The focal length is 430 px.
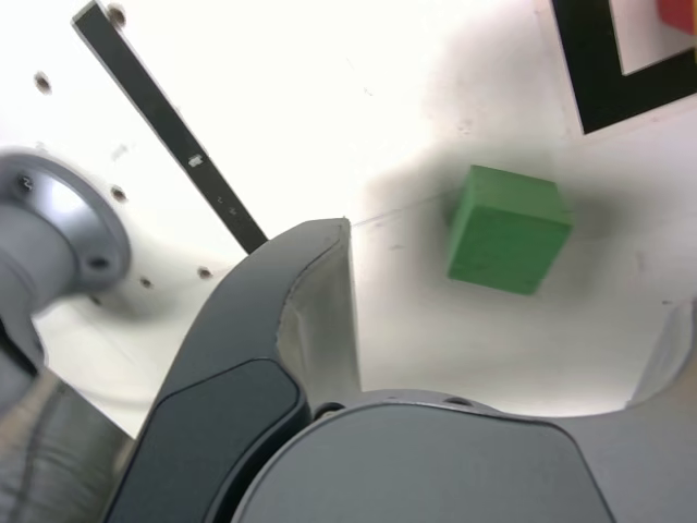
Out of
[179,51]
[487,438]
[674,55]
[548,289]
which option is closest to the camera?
[487,438]

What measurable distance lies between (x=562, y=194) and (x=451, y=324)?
0.101m

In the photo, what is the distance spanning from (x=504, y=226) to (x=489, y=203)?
0.036 ft

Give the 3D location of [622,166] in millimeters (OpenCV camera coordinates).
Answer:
(122, -42, 186)

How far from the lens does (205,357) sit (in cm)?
7.6

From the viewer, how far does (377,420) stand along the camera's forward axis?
0.195 feet

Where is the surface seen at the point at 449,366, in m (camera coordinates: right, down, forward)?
(0.070, 0.070, 0.284)

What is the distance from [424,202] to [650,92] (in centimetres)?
10.2

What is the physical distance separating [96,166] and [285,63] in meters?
0.136

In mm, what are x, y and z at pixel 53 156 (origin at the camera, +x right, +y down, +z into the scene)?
(-172, -62, 249)

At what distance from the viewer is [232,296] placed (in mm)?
89

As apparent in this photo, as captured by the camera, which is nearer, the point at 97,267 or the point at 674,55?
the point at 674,55

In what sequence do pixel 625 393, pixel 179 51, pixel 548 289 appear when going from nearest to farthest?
pixel 179 51 < pixel 548 289 < pixel 625 393

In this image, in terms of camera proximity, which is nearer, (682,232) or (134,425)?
(682,232)

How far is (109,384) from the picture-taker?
15.56 inches

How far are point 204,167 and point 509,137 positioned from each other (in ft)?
0.512

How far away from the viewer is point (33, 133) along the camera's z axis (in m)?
0.242

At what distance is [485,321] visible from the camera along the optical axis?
255 mm

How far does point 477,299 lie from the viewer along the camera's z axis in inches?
9.69

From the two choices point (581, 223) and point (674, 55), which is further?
point (581, 223)

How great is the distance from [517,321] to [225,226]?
0.597ft

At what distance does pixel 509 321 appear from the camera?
0.251 meters

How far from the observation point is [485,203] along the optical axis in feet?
0.561
